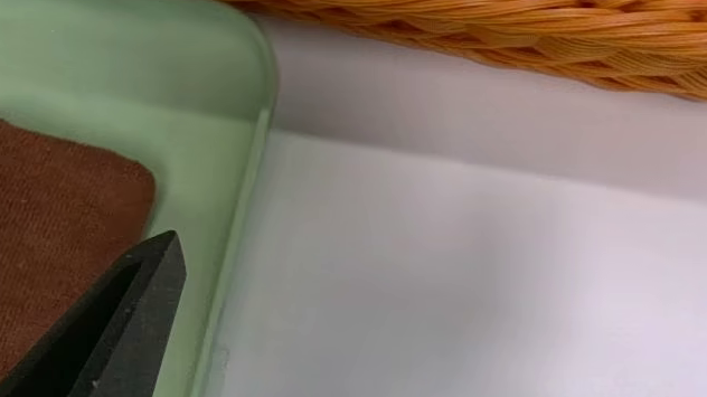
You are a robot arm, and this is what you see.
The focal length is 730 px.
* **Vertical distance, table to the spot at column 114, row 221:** 0.037 m
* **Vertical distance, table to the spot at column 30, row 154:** 0.056 m
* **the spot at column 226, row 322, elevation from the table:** 0.000 m
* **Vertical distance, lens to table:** 0.259 m
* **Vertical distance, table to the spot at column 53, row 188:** 0.051 m
